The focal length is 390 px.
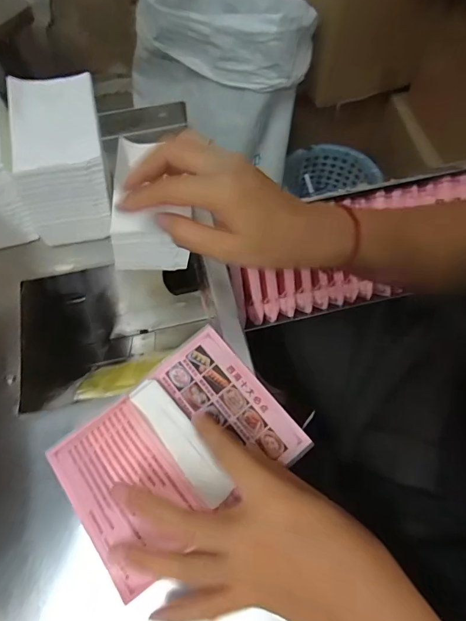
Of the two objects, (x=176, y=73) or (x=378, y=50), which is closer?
(x=176, y=73)

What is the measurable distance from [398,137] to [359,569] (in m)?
1.18

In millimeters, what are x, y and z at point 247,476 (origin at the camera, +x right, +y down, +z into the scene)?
(7, 98, 232)

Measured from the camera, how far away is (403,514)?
34.2cm

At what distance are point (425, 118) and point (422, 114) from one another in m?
0.02

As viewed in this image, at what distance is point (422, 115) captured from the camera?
106.2 cm

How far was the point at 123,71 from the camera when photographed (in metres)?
1.46

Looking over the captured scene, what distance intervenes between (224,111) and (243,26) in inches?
6.26

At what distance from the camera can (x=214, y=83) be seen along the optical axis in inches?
28.94

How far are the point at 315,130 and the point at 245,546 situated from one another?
3.674 feet

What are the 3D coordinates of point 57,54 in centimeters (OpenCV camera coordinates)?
(-63.6, -92.0, 131.2)

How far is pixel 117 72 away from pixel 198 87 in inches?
37.67

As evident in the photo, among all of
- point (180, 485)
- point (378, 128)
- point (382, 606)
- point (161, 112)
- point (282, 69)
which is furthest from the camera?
point (378, 128)

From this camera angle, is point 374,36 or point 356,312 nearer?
point 356,312

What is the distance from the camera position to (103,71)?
1450mm

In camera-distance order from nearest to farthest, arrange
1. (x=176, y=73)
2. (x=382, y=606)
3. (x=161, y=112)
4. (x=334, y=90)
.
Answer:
(x=382, y=606) → (x=161, y=112) → (x=176, y=73) → (x=334, y=90)

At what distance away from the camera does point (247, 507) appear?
0.22m

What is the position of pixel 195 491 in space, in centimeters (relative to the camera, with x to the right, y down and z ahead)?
(-2.7, 12.3, 26.3)

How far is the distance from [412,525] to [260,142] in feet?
2.45

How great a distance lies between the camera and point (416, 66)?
93.0 centimetres

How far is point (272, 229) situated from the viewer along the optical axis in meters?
0.25

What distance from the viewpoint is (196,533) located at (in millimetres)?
213

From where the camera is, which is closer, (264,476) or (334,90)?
(264,476)
